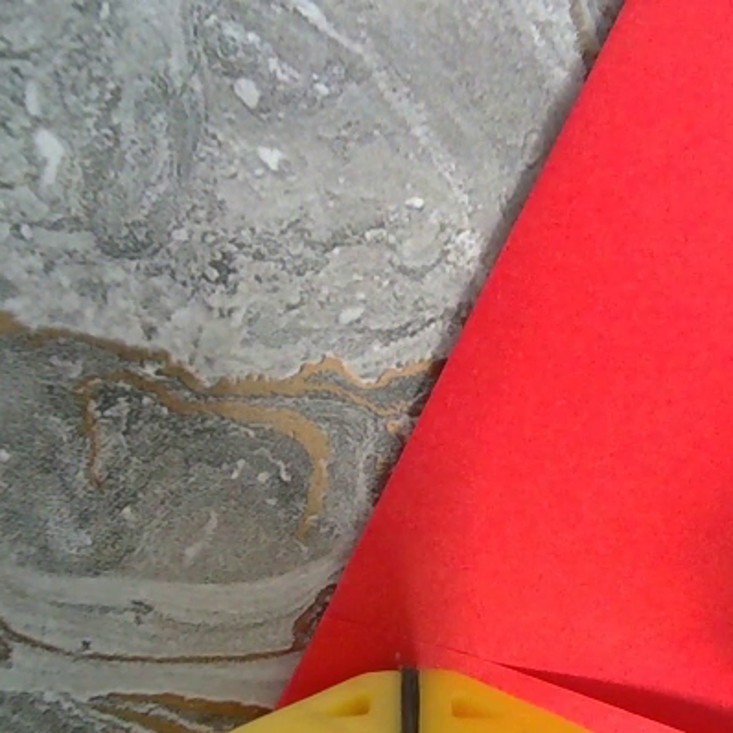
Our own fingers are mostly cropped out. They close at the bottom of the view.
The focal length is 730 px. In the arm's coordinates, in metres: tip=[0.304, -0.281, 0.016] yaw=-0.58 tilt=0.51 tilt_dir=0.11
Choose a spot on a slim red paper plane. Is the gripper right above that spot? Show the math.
Slim red paper plane: at (636, 516)
Where the gripper would land: (401, 707)
Offset right in the image ≈ 0.036 m
Offset up in the image ≈ 0.022 m
Image right, in the arm's axes = (cos(yaw), sin(yaw)) = (cos(-0.58), sin(-0.58)) = (0.836, -0.548)
Image up, in the arm's axes = (-sin(yaw), cos(yaw)) = (0.548, 0.836)
Move = offset right × image right + offset up × image up = 0.036 × (0.836, -0.548) + 0.022 × (0.548, 0.836) = (0.042, -0.001) m
New position = tip + move = (0.304, -0.281) + (0.042, -0.001) = (0.346, -0.282) m
Distance to move = √(0.042² + (-0.001)²) = 0.042 m
Lined up (within 0.02 m)? 0.042 ≥ 0.02, so no
